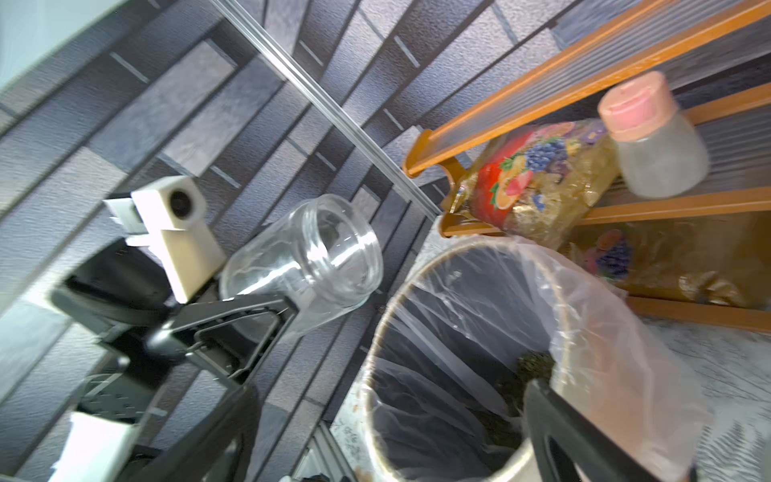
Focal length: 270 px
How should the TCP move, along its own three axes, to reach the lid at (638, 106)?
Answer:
22.0 centimeters right; 8.3 centimeters up; 20.5 centimeters forward
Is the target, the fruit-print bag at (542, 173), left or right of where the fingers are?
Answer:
Right
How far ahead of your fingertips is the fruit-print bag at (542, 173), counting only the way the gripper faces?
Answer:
31.0 centimeters
